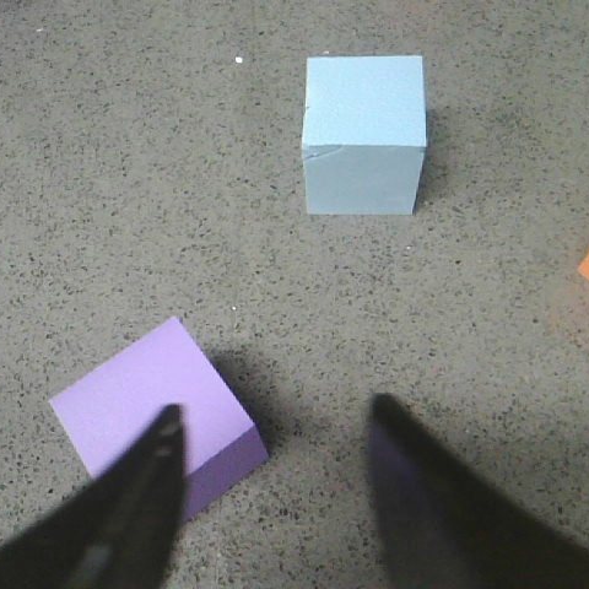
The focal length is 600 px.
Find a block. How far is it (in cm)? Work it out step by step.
Position in the image: (366, 125)
Edges: (364, 57), (364, 214)
Size in the image = 214 - 57 = 157 px
True size ~ 8.3 cm
Depth = focal length * true size / size in the image = 600 * 8.3 / 157 = 31.7 cm
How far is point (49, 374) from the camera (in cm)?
31.3
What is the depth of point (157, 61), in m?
0.413
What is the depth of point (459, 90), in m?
0.381
